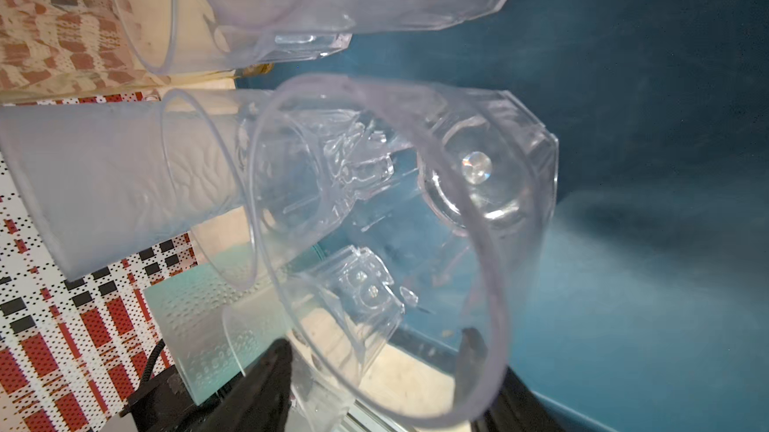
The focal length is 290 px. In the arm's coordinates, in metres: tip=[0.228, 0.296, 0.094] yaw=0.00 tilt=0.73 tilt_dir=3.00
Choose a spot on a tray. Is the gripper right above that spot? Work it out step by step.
Tray: pixel (656, 142)
Where the gripper would land: (481, 257)
Offset right in the picture: about 0.051 m
Offset up in the picture: about 0.063 m
Picture right, in the arm's axes = (cos(yaw), sin(yaw)) = (cos(0.00), sin(0.00)) = (1.000, 0.000)
Picture up, in the arm's axes = (-sin(yaw), cos(yaw)) = (0.000, 1.000)
Move = offset right * picture right + offset up * picture up = 0.051 * (1.000, 0.000) + 0.063 * (0.000, 1.000) = (0.051, 0.063) m
Goal = tip + move = (0.228, 0.296) + (0.051, 0.063) = (0.279, 0.359) m
Length of the move = sqrt(0.051^2 + 0.063^2) = 0.081 m
Lined up (within 0.02 m)? 0.081 >= 0.02, so no
